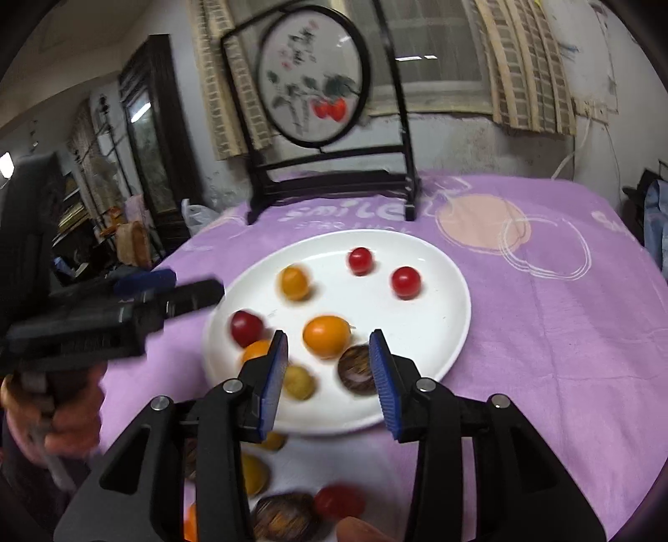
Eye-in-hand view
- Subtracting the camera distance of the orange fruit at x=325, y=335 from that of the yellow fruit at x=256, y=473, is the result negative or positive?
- negative
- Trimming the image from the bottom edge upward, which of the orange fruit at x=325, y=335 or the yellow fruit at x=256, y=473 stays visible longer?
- the orange fruit
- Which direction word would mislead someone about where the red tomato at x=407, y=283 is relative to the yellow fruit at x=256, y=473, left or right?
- left
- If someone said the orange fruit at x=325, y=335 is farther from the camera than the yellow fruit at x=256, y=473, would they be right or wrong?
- right
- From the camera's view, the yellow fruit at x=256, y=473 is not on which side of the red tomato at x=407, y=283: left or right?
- right
